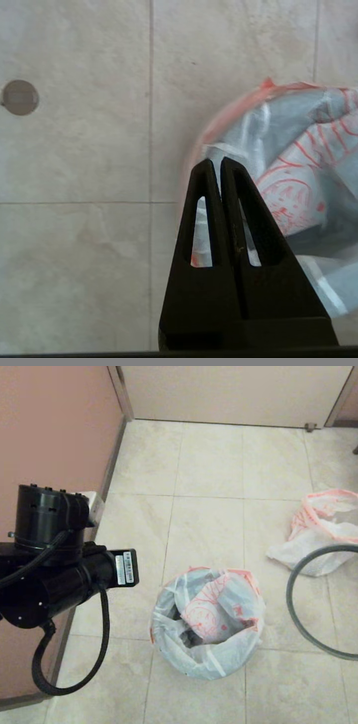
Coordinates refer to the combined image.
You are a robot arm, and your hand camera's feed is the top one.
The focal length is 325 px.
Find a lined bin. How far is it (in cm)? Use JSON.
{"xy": [310, 239], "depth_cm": 43.4}
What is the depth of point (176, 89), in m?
0.59
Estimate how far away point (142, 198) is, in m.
0.61
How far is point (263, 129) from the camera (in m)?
0.33
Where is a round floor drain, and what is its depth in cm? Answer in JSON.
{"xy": [19, 97], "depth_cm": 55.9}
